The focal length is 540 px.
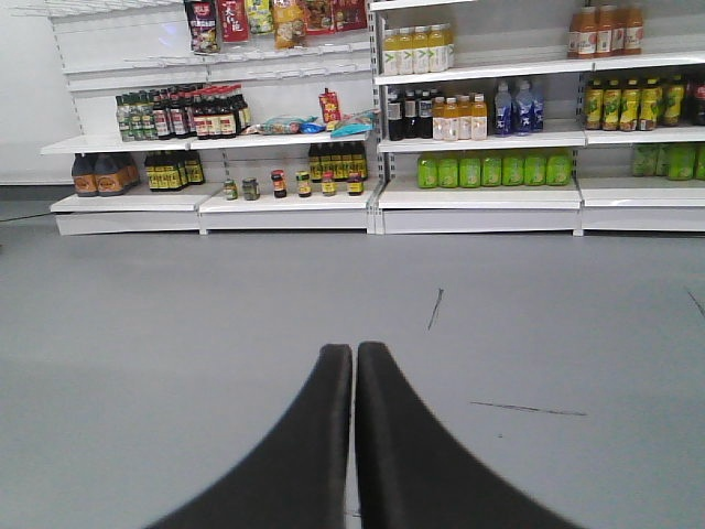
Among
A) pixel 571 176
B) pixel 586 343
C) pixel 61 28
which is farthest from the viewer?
pixel 61 28

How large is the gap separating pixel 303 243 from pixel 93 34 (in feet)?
5.231

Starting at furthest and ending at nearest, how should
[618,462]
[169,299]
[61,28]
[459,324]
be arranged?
[61,28] > [169,299] > [459,324] > [618,462]

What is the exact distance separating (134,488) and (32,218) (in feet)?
8.382

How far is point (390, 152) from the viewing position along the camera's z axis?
2.745m

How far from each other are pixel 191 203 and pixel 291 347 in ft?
4.316

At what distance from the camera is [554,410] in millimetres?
1403

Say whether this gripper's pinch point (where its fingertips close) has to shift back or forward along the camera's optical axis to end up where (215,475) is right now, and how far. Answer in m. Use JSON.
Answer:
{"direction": "forward", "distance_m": 1.186}

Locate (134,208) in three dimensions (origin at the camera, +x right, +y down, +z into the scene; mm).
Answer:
(-1115, -203, 2830)

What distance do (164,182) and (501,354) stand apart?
209.0 cm

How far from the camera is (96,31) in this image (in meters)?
2.858

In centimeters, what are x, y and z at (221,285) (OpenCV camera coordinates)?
(-52.7, 15.5, 223.0)

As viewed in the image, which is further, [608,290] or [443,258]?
[443,258]

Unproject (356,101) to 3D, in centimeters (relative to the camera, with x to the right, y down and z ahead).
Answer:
(2.7, -73.6, 274.7)

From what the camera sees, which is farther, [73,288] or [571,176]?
[571,176]

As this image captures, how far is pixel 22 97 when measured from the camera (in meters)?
3.235

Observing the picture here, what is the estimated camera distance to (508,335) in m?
1.728

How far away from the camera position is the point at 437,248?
2.366 m

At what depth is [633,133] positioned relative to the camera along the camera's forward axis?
221.1 cm

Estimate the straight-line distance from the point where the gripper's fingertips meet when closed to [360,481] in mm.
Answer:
21

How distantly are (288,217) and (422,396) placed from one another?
4.497ft

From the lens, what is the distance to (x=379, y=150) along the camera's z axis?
2495mm

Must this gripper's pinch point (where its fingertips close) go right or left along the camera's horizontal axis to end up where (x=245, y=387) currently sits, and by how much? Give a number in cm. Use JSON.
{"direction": "left", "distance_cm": 31.0}

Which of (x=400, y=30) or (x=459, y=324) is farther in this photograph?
(x=400, y=30)

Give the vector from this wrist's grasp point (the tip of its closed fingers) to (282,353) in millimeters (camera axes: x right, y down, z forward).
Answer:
(-219, 307, 1626)

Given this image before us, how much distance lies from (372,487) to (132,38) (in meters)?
3.175

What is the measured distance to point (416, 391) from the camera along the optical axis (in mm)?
1523
